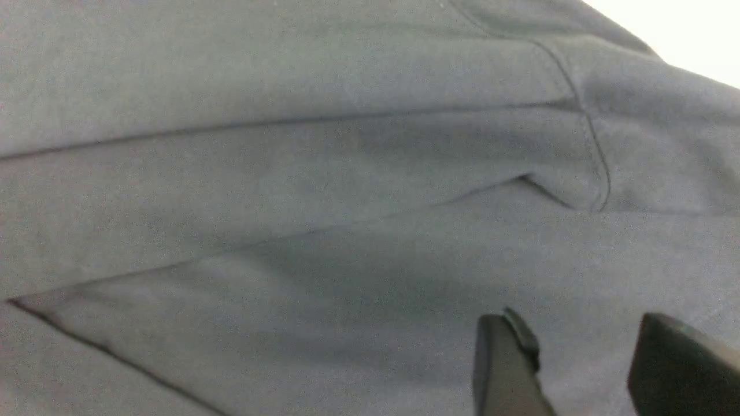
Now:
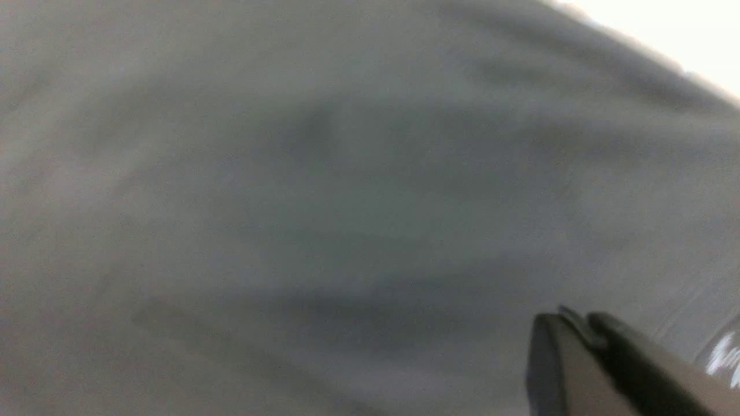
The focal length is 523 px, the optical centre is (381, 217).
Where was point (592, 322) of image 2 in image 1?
on the gripper
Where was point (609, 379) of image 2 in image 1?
on the gripper
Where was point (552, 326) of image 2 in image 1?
on the gripper
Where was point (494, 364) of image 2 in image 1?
out of view
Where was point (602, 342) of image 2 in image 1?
on the gripper
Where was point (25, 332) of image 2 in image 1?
out of view
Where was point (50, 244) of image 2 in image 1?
out of view
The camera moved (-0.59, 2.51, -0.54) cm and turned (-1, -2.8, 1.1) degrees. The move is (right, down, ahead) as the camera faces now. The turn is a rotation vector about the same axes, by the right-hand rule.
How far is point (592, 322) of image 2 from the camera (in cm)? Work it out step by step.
Match in image 1: it moves with the camera, so can't triangulate
Estimated depth: about 10.5 cm
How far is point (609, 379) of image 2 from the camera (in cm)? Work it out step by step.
Match in image 1: it moves with the camera, so can't triangulate
Estimated depth: about 9.0 cm
